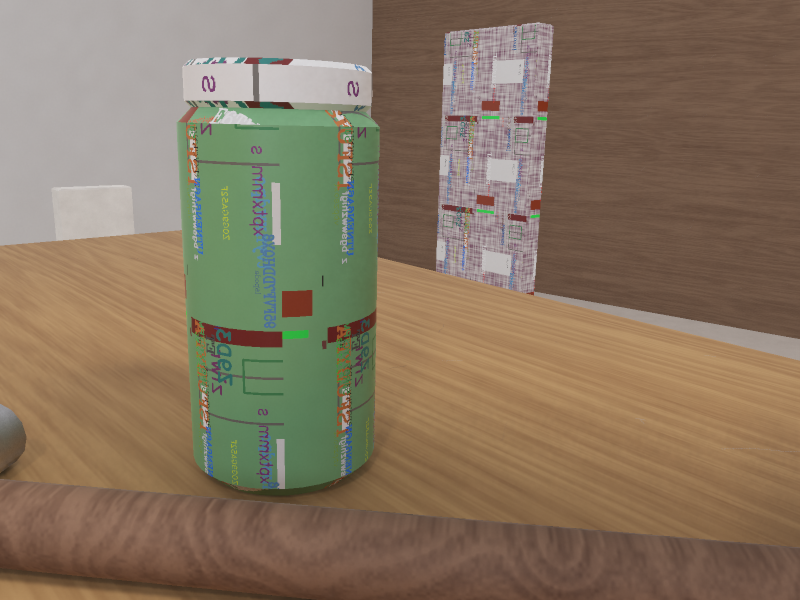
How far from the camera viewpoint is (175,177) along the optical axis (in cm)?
287.9

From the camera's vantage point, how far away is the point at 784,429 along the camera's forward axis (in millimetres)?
322

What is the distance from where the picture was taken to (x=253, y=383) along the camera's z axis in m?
0.238

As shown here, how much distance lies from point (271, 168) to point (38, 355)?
24.9 centimetres

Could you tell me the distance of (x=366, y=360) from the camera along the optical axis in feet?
0.845

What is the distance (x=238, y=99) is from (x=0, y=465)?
6.24 inches

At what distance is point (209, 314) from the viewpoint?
0.781 ft

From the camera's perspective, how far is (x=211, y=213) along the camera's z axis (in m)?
0.228

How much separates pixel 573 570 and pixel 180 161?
0.576 ft

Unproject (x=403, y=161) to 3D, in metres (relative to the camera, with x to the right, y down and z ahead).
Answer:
(0.018, -0.730, 3.702)

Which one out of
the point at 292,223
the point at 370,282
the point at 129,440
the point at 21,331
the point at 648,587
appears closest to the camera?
the point at 648,587

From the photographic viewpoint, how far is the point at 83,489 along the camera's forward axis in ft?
0.677

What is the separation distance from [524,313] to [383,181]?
132.60 inches

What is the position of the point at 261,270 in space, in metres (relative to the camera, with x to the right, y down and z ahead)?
(-0.045, -0.010, 0.228)

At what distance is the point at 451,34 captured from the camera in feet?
5.847

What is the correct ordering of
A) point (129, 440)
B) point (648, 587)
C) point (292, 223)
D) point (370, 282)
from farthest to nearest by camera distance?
point (129, 440) > point (370, 282) > point (292, 223) > point (648, 587)

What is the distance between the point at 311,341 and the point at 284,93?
8.1 cm

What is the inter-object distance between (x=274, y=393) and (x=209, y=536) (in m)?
0.058

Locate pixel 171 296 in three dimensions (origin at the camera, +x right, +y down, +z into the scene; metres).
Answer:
(-0.173, -0.003, 0.530)

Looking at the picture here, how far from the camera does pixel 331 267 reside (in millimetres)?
234

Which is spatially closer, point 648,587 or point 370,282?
point 648,587

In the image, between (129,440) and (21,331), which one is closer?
(129,440)
